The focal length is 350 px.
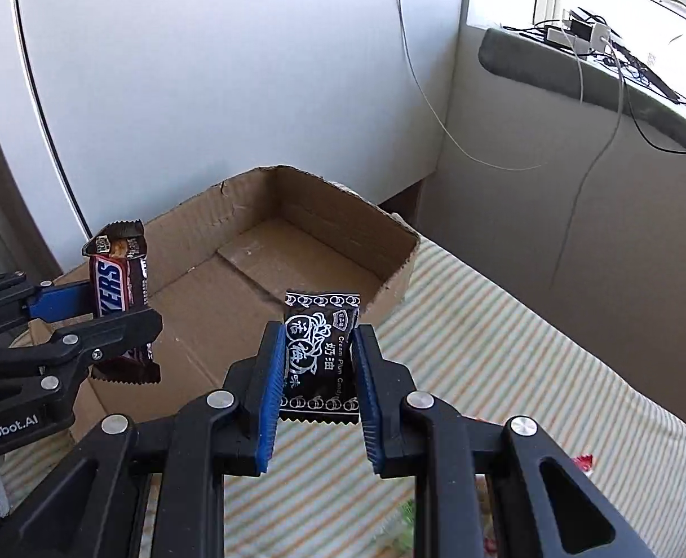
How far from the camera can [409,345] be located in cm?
25.4

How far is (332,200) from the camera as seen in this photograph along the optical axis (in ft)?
0.942

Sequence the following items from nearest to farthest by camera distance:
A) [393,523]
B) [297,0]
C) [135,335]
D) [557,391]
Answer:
[135,335] → [393,523] → [557,391] → [297,0]

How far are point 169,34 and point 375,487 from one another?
0.356 meters

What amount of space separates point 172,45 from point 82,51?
7.7 centimetres

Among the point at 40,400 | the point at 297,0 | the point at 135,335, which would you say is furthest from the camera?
the point at 297,0

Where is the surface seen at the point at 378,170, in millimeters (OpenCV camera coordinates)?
(58, -171, 530)

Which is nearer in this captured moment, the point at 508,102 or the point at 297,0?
the point at 297,0

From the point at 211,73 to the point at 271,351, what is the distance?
0.886 ft

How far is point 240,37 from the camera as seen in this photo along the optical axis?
0.808ft

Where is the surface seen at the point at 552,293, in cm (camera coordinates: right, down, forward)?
(40.0, 3.6, 57.7)

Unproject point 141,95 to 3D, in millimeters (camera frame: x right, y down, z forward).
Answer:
(-162, -146, 216)

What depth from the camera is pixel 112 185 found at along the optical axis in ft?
0.797

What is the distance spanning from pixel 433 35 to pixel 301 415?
54.7cm

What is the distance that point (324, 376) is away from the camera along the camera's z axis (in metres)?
0.108

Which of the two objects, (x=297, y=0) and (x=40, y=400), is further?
(x=297, y=0)

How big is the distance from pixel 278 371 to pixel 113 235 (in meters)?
0.112

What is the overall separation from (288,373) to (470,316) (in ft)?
0.671

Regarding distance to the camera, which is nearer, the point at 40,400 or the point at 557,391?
the point at 40,400

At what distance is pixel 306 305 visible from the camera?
11.9 cm

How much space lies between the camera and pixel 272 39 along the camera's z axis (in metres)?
0.270

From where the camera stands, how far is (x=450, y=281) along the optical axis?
29.7 centimetres

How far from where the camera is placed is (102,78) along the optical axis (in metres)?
0.183
